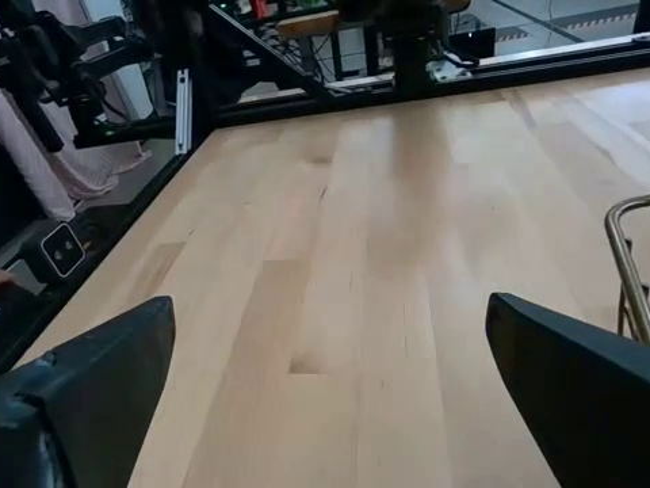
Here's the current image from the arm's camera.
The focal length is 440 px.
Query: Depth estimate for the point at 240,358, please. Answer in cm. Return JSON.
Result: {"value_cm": 31.2}
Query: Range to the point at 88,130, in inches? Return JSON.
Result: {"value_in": 33.4}
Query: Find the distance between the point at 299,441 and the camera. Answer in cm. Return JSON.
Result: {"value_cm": 25.2}
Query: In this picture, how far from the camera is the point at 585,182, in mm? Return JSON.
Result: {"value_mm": 444}
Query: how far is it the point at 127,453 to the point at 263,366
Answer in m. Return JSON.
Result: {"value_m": 0.230}
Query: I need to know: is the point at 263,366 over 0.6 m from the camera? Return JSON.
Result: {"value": false}
